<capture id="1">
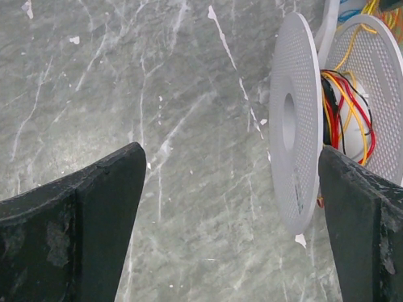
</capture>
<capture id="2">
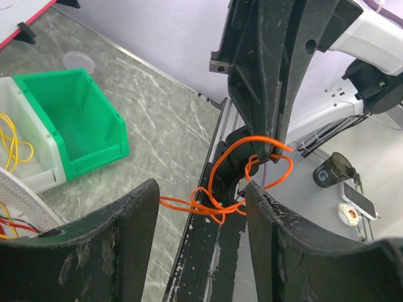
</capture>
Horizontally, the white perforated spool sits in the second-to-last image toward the right.
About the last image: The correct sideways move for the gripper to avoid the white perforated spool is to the right.
